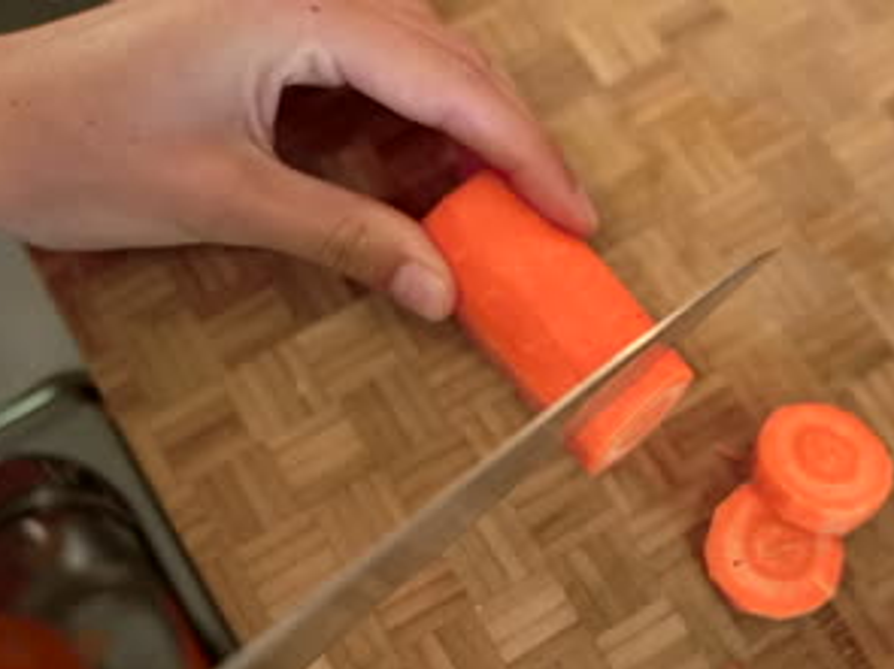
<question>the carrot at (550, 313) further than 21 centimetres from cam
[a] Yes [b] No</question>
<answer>[a] Yes</answer>
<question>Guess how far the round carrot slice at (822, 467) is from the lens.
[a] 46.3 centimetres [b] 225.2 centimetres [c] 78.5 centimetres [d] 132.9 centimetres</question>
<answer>[a] 46.3 centimetres</answer>
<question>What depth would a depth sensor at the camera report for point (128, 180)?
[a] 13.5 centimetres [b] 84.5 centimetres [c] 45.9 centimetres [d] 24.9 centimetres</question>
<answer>[c] 45.9 centimetres</answer>
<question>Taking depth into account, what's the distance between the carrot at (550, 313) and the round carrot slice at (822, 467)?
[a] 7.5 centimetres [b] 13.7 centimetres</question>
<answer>[a] 7.5 centimetres</answer>
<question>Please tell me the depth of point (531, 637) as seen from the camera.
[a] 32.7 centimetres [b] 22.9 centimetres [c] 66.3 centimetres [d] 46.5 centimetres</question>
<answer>[d] 46.5 centimetres</answer>
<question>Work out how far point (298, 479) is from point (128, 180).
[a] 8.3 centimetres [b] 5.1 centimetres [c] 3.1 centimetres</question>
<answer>[a] 8.3 centimetres</answer>
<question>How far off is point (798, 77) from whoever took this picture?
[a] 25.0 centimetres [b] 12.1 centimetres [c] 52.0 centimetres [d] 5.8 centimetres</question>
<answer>[c] 52.0 centimetres</answer>
